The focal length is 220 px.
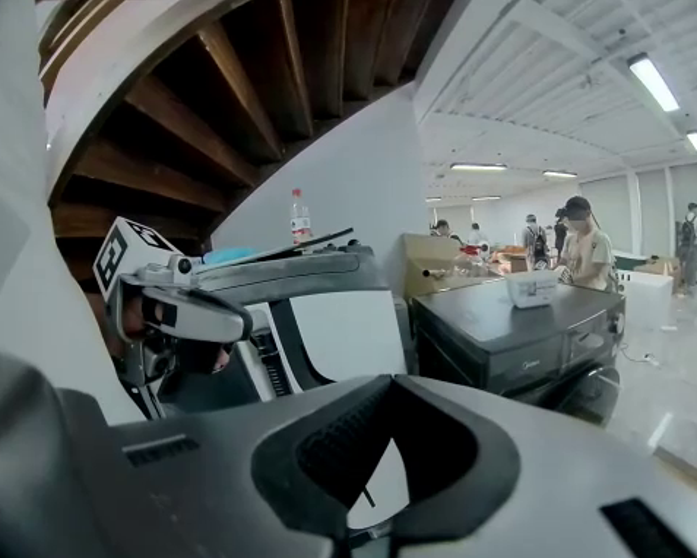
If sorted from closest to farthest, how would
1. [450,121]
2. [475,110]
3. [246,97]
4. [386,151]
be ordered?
[246,97] → [386,151] → [475,110] → [450,121]

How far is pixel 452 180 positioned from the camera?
398.2 centimetres

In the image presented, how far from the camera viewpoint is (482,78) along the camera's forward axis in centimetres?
137.2

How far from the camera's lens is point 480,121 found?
2178 millimetres

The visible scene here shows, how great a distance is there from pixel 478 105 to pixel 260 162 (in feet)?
8.088

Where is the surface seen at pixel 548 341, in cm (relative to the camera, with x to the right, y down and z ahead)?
(42.1, 14.3, 34.3)

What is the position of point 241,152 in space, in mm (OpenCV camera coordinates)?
(-698, -770, 1245)

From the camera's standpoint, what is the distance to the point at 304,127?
4.350ft

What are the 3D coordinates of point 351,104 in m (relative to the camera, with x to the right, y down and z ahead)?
(-0.036, -1.350, 1.447)

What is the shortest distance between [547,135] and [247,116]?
4.074 m

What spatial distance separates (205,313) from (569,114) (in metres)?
3.899

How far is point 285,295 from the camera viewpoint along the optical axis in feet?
1.339

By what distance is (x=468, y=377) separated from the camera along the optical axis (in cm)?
43.9

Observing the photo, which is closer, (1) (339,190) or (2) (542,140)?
(1) (339,190)

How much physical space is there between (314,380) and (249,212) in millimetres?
1501

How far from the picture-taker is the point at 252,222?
1.598m

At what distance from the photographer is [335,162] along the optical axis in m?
1.577

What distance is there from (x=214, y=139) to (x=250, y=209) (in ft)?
2.167

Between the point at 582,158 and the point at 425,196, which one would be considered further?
the point at 582,158

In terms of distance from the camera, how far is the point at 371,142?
61.89 inches

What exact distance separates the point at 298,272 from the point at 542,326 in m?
0.565

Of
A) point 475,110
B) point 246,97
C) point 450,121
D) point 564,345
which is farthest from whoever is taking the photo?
point 450,121

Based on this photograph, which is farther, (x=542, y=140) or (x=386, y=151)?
(x=542, y=140)
